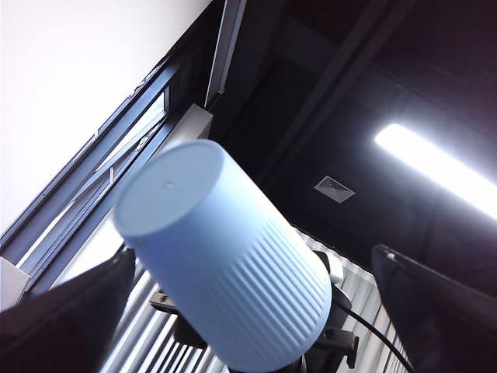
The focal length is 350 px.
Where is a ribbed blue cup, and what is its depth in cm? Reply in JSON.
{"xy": [237, 270], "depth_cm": 13.0}
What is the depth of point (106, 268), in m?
0.111
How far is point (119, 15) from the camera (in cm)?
128.1
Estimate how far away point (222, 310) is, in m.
0.136
